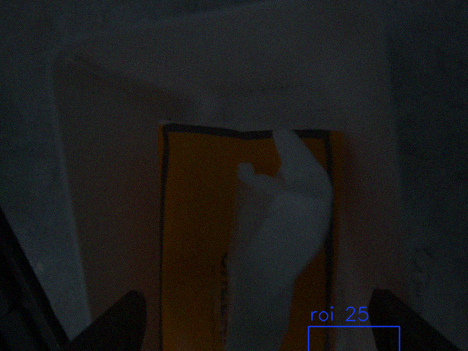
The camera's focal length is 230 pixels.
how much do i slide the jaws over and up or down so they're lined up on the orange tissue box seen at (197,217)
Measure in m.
0.026 meters to the left, then 0.025 meters up
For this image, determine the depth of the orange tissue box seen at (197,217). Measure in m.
0.102 meters
